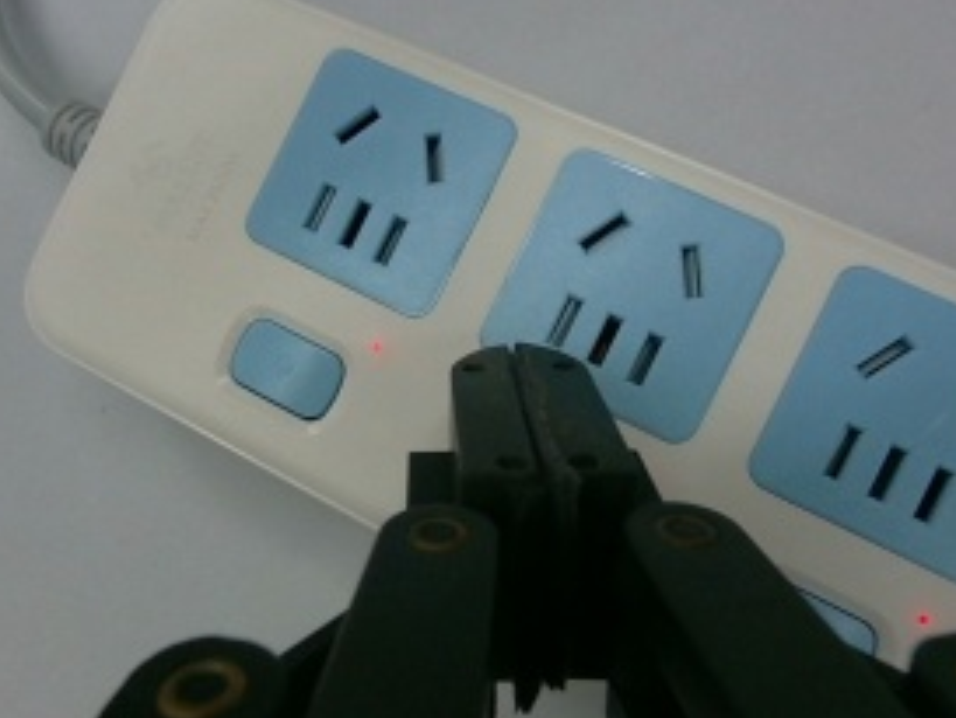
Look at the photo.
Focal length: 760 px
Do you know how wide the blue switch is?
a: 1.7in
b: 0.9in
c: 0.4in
c
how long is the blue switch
0.7in.
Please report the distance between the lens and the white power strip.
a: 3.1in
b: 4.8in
b
